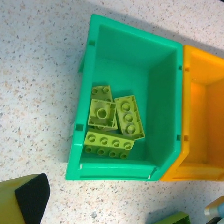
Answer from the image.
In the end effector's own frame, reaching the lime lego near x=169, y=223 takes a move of 4.4 cm right, 18.1 cm down and 9.9 cm forward.
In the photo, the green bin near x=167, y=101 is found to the right of the gripper.
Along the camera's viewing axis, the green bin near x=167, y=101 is 24.5 cm out.
